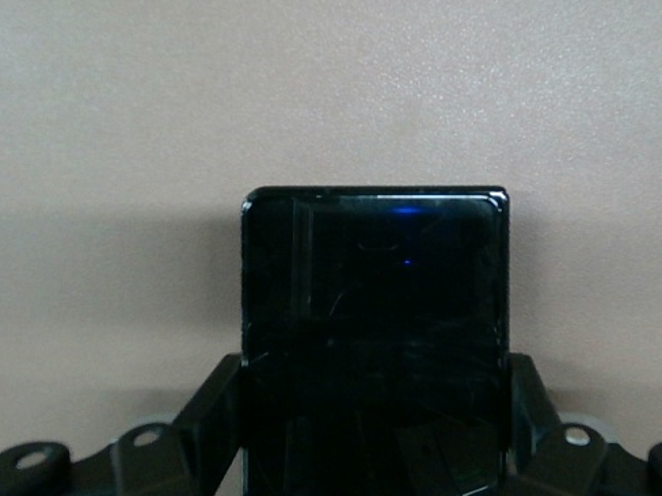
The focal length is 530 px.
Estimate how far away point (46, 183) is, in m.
0.15
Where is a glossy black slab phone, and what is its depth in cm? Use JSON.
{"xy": [376, 285], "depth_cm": 13.2}
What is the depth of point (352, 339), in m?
0.13
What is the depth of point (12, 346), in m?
0.15
